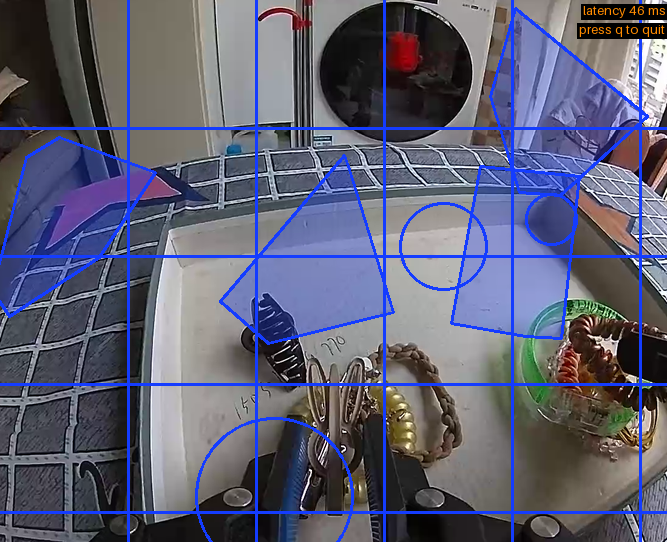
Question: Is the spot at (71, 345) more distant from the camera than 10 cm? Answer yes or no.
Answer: yes

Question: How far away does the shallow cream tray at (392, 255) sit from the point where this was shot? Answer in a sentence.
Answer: The shallow cream tray at (392, 255) appears at a camera distance of 23.4 cm.

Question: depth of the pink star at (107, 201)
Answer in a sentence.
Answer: Measured from the camera, the pink star at (107, 201) is 30.0 cm away.

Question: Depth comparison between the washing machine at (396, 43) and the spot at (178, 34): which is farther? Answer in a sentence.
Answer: Given the washing machine at (396, 43) and the spot at (178, 34), the farther one from the lens is the washing machine at (396, 43).

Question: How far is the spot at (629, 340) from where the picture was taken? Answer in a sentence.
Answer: The spot at (629, 340) is at a depth of 12.4 cm.

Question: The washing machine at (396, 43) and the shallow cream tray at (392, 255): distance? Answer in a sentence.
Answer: Measured in 3D, the distance from the washing machine at (396, 43) to the shallow cream tray at (392, 255) is 104.8 cm.

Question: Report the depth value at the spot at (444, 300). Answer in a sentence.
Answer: From where the picture was taken, the spot at (444, 300) is about 20.6 cm away.

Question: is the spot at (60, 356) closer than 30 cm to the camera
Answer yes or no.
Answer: yes

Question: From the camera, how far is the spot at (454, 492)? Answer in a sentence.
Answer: The distance from the camera to the spot at (454, 492) is 12.4 cm.

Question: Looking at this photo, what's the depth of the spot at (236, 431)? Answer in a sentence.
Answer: The spot at (236, 431) lies at roughly 14.5 cm from the camera.

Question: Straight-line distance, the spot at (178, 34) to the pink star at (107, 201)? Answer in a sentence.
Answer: The distance separating the spot at (178, 34) and the pink star at (107, 201) is roughly 62.6 cm.

